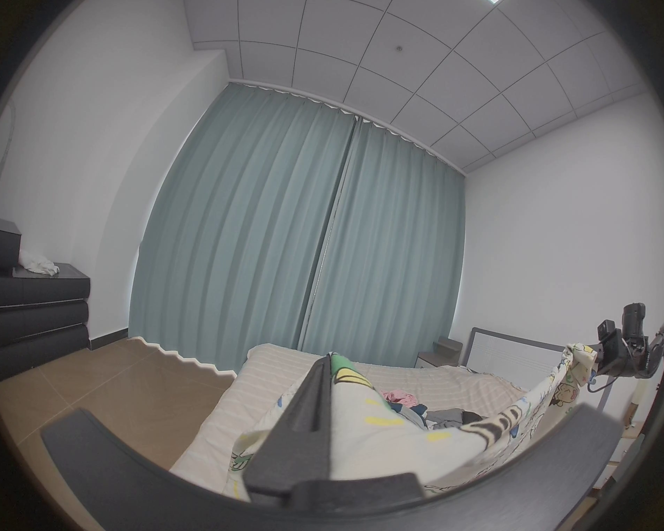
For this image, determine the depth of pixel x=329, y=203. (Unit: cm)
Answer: The camera is 156.8 centimetres from pixel x=329, y=203.
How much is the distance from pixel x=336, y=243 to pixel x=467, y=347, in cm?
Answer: Approximately 175.4 centimetres.
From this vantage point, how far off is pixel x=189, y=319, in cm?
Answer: Pixel x=189, y=319 sits about 124.3 centimetres away.
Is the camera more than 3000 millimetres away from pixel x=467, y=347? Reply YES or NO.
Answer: NO.
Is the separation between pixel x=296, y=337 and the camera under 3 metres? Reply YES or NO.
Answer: YES.
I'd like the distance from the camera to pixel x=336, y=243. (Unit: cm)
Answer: Depth: 155.9 centimetres.
